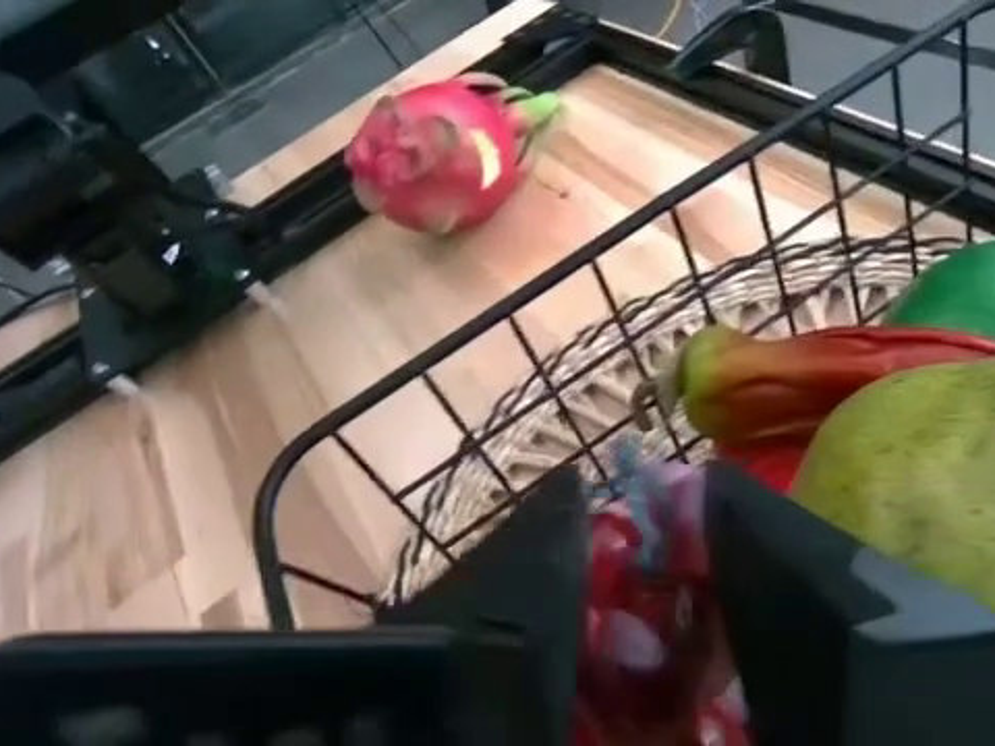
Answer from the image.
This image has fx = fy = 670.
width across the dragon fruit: 9 cm.
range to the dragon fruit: 37 cm.
